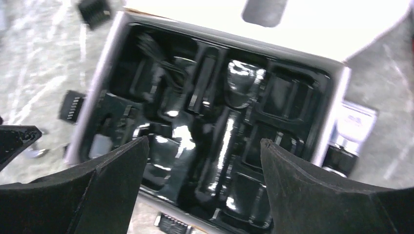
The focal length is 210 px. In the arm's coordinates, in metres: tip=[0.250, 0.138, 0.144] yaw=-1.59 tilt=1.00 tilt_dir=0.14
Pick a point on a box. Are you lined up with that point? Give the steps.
Box: at (71, 107)
Spot straight below the gripper: (224, 142)
Gap right in the image ≈ -0.246 m
Gap up in the image ≈ 0.052 m
Image right, in the arm's axes = (cos(yaw), sin(yaw)) = (cos(-1.59), sin(-1.59)) = (-0.019, -1.000)
Image up, in the arm's axes = (-sin(yaw), cos(yaw)) = (1.000, -0.019)
Move = gap right × image right + gap up × image up = -0.246 × (-0.019, -1.000) + 0.052 × (1.000, -0.019) = (0.057, 0.245) m
Target = tip + move = (0.250, 0.138) + (0.057, 0.245) = (0.307, 0.383) m
Distance to move = √(0.057² + 0.245²) = 0.252 m
Lined up (within 0.02 m)? 0.252 ≥ 0.02, so no
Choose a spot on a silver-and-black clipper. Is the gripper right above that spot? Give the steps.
Silver-and-black clipper: at (348, 129)
Spot straight below the gripper: (224, 142)
Gap right in the image ≈ 0.128 m
Gap up in the image ≈ 0.012 m
Image right, in the arm's axes = (cos(yaw), sin(yaw)) = (cos(-1.59), sin(-1.59)) = (-0.019, -1.000)
Image up, in the arm's axes = (-sin(yaw), cos(yaw)) = (1.000, -0.019)
Move = gap right × image right + gap up × image up = 0.128 × (-0.019, -1.000) + 0.012 × (1.000, -0.019) = (0.010, -0.128) m
Target = tip + move = (0.250, 0.138) + (0.010, -0.128) = (0.260, 0.010) m
Distance to move = √(0.010² + (-0.128)²) = 0.128 m
Lined up (within 0.02 m)? 0.128 ≥ 0.02, so no
